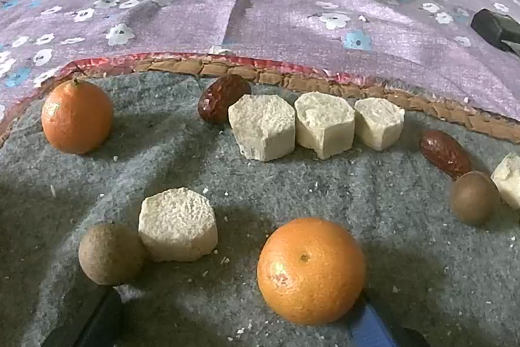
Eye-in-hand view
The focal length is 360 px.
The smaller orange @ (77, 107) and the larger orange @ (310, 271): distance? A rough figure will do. 12 centimeters
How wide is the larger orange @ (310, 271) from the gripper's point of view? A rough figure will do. 3 centimeters
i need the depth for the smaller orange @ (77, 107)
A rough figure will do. 14 centimeters
